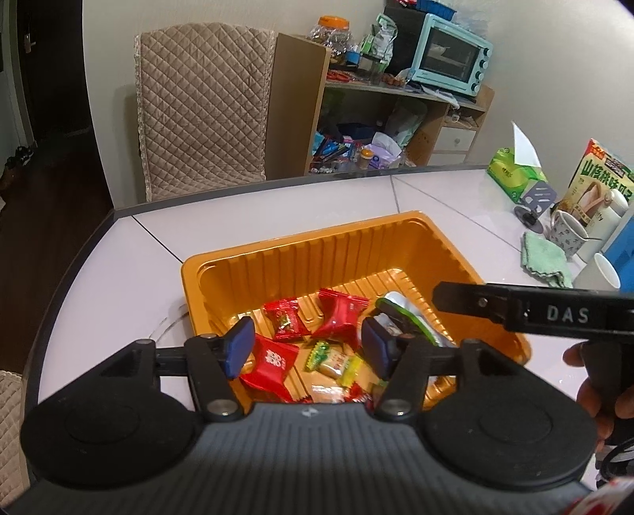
Input: How much extra depth does the point at x=191, y=145 have over the point at x=269, y=191?
Output: 449 millimeters
Input: How far is the point at x=82, y=147 beyond the point at x=302, y=195 as seen from the camera?
Output: 1311 millimeters
Input: From this vantage point, how far off is the point at x=94, y=191?
Output: 1426 millimeters
Input: What's farther from the viewpoint: the point at x=395, y=156 or the point at x=518, y=192?
Output: the point at x=395, y=156
Input: how far away is the point at x=94, y=191 from the point at x=269, y=191
Output: 1620 millimeters
Input: how far apart the point at x=191, y=145 and the point at x=395, y=156
Output: 774 millimeters
Input: Based on this photo, what's the distance between the point at x=518, y=192 and the point at x=82, y=147?
Output: 2704 millimeters
